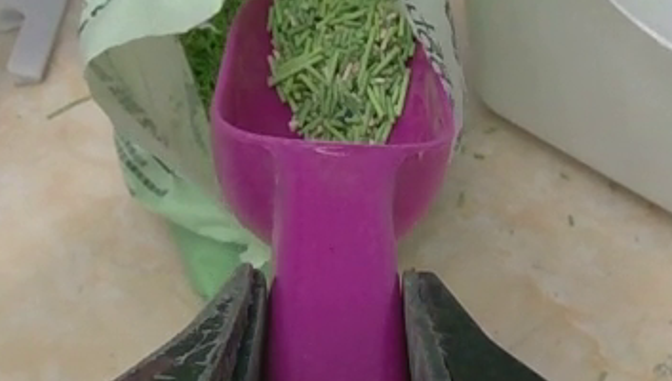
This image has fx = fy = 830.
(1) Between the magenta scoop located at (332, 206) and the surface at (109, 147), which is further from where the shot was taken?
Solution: the surface at (109, 147)
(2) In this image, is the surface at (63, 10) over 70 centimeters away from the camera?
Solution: no
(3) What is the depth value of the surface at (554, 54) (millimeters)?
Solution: 340 millimeters
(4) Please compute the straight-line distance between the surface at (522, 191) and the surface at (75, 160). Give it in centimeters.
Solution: 23.1 centimeters
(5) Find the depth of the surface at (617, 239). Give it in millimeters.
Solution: 365 millimeters
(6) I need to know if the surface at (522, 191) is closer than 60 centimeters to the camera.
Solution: yes
